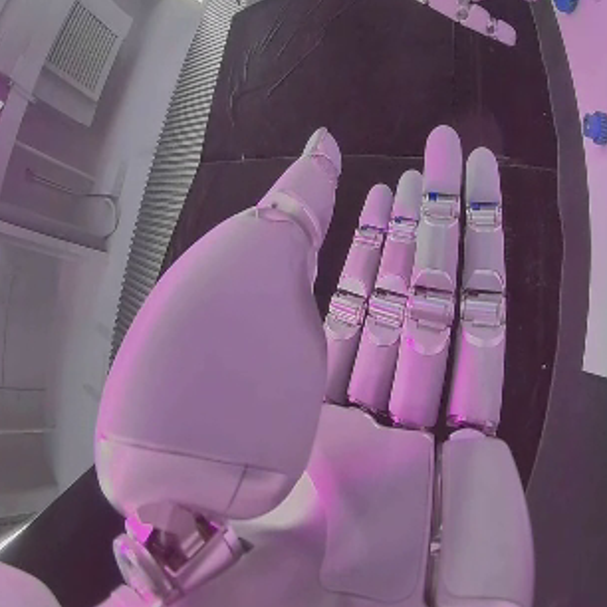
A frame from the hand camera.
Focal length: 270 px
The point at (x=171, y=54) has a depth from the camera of 1.35 m.
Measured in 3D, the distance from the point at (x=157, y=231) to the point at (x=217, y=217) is 0.46 m.
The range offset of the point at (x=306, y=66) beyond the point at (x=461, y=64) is 0.26 m.
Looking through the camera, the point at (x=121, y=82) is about 1.40 m away.
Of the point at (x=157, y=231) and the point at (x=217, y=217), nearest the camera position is the point at (x=217, y=217).
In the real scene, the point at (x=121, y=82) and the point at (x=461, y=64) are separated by 2.12 m, point to point.
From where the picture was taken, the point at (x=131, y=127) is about 1.40 m away.
